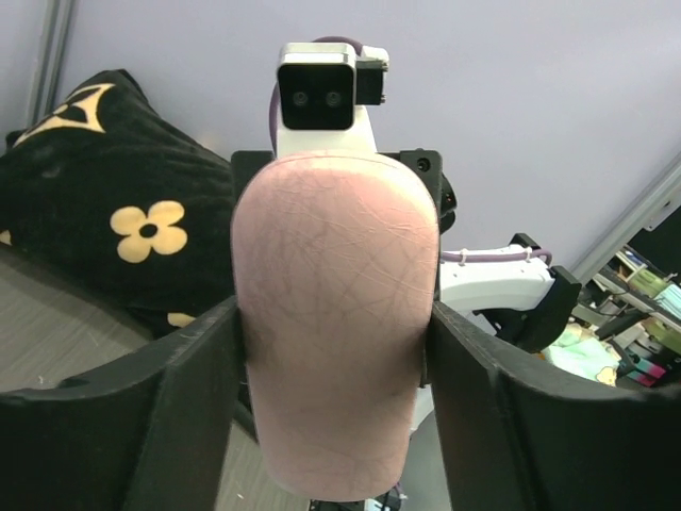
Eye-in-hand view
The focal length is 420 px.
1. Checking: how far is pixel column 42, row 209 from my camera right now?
59.2 cm.
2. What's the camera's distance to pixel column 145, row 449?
7.1 cm.
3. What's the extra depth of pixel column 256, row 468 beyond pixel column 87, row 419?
52.9 cm.
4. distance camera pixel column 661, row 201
67.8 cm.
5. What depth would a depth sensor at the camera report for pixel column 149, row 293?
61.4 cm.
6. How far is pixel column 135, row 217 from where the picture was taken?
59.9 cm.
